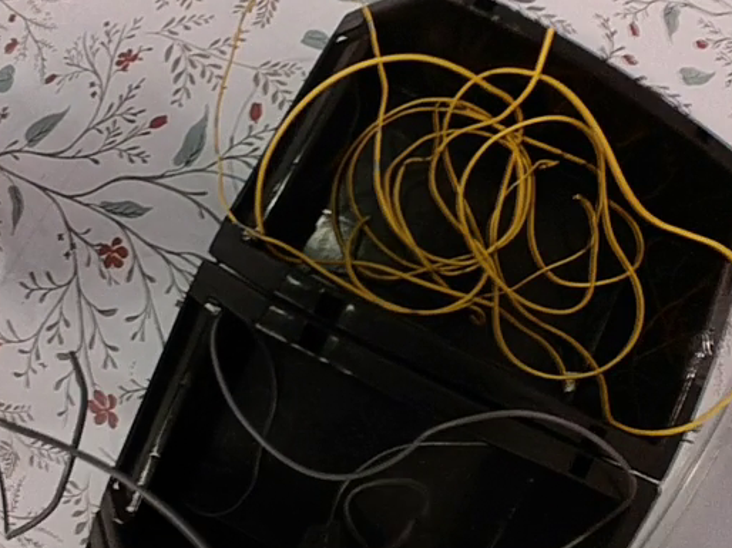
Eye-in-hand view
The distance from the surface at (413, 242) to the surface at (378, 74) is 7.2 centimetres.
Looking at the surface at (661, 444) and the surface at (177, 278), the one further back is the surface at (177, 278).
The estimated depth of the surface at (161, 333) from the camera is 21.0 centimetres.
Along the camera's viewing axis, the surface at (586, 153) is 18.5 centimetres out.
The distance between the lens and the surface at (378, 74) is 18.6 centimetres.
